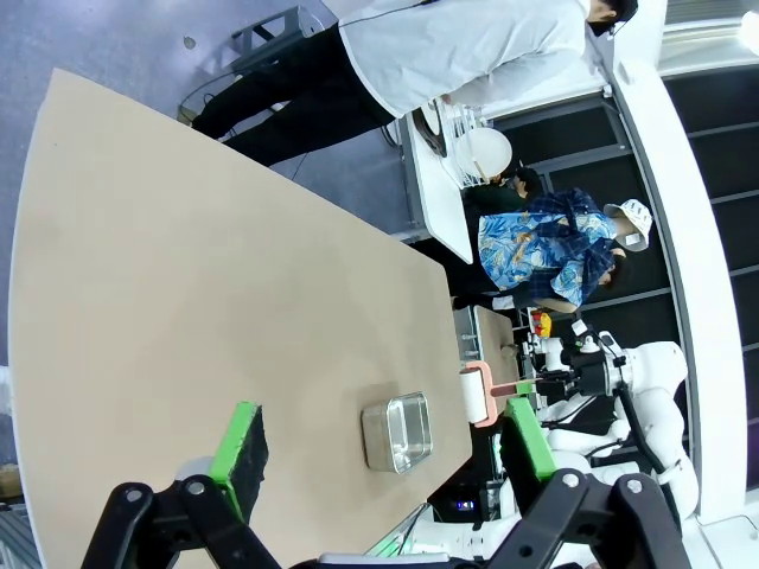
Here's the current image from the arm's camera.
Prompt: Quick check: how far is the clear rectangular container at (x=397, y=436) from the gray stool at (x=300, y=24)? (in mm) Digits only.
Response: 1692

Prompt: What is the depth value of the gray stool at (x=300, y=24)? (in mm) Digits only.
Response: 1605

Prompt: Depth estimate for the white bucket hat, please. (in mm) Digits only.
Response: 1687

